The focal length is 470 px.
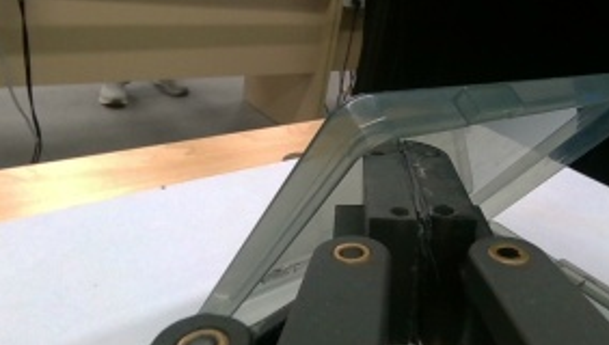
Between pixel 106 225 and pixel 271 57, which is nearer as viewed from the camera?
pixel 106 225

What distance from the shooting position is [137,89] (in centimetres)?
238.5

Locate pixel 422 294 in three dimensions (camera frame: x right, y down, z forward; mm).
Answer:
(19, 19, 73)

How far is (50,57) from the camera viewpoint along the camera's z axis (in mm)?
1366

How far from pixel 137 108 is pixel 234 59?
2.367 feet

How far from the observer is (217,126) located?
6.923 ft

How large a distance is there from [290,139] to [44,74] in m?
1.149

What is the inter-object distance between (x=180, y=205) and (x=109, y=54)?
4.158 feet

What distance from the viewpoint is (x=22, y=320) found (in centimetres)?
23.5

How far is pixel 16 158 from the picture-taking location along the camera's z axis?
168.1 cm

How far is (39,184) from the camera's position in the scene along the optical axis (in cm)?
37.2

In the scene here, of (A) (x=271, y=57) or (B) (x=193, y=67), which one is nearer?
(B) (x=193, y=67)

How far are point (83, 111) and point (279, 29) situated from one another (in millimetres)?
959

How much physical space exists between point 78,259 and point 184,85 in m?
2.319

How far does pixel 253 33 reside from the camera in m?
1.660

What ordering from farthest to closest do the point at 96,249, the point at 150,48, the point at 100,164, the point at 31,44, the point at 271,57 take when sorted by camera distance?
the point at 271,57
the point at 150,48
the point at 31,44
the point at 100,164
the point at 96,249

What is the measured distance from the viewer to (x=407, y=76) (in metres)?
1.372

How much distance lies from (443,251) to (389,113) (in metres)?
0.032

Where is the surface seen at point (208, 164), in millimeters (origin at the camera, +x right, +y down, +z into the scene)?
(-85, -7, 435)

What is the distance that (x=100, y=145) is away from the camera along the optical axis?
72.12 inches

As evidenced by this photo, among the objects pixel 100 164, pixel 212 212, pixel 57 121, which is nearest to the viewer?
pixel 212 212

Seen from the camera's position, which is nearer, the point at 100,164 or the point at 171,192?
the point at 171,192

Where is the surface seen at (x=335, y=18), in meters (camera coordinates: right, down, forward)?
(0.123, -0.585, 1.776)
